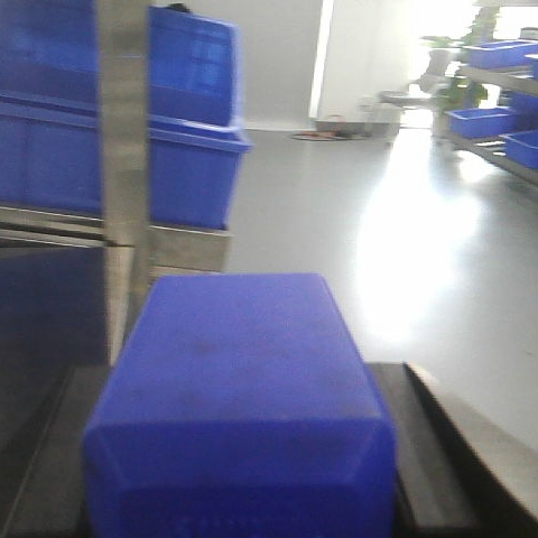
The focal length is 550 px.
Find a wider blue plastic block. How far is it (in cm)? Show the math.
Pixel: (232, 426)
Endpoints: (95, 405), (383, 405)
Span in the image = 383 - 95 = 288 px
True span: about 4.0 cm
Depth = focal length * true span / span in the image = 550 * 4.0 / 288 = 7.6 cm
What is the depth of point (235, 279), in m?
0.124
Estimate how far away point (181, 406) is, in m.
0.078
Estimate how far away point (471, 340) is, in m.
1.936
